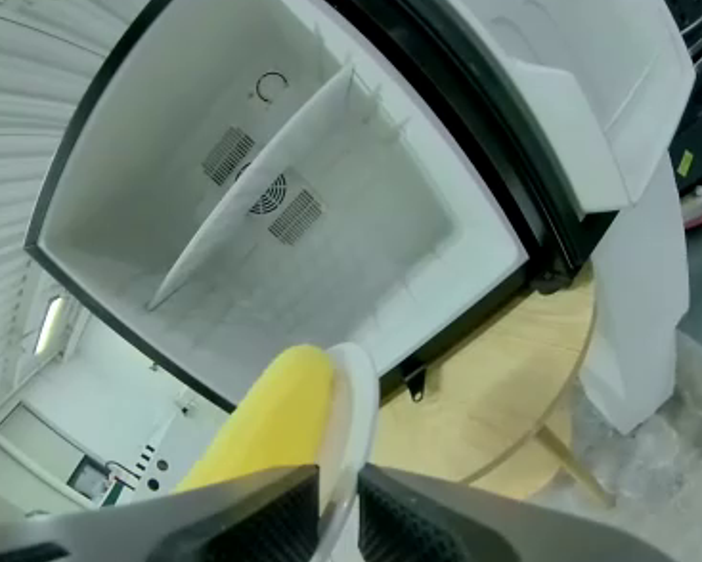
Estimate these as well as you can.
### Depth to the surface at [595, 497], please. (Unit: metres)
~0.50 m

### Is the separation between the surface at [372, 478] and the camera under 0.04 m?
nope

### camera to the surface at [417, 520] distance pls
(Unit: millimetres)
~63 mm

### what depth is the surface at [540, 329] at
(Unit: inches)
~11 in

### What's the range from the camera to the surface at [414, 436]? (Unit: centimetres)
~28 cm

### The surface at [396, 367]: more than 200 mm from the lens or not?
yep

